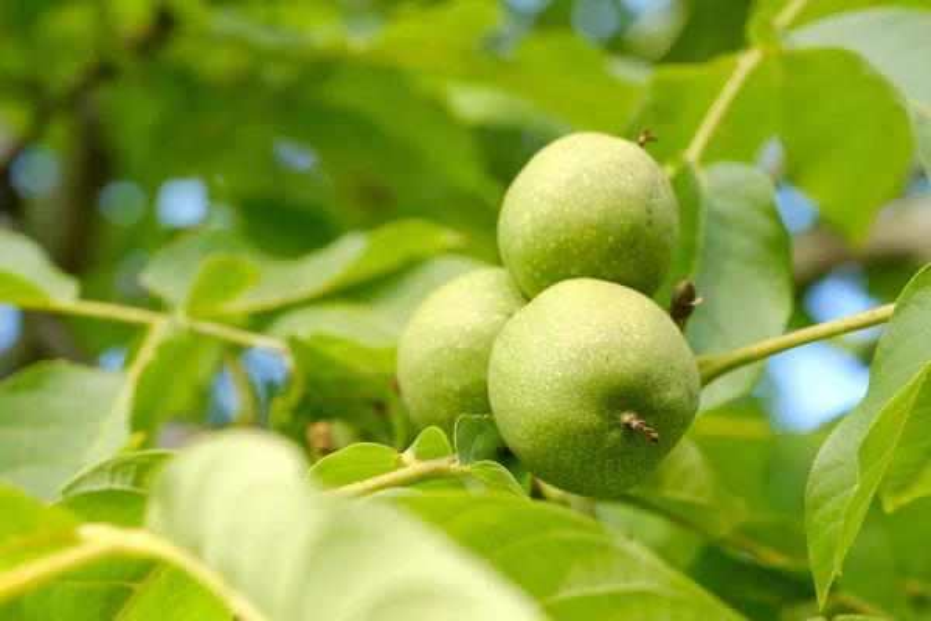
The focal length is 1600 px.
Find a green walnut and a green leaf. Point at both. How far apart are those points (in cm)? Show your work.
Green walnut: at (591, 385), depth ~ 30.5 cm
Green leaf: at (287, 274), depth ~ 43.1 cm
Offset across the image ~ 7.6 cm
Depth offset = 43.1 - 30.5 = 12.6 cm
Straight-line distance = sqrt(offset across the image**2 + depth offset**2) = sqrt(7.6**2 + 12.6**2) = 14.7 cm
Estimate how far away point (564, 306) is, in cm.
31.3
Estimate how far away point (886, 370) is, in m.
0.307
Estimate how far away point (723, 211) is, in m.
0.379
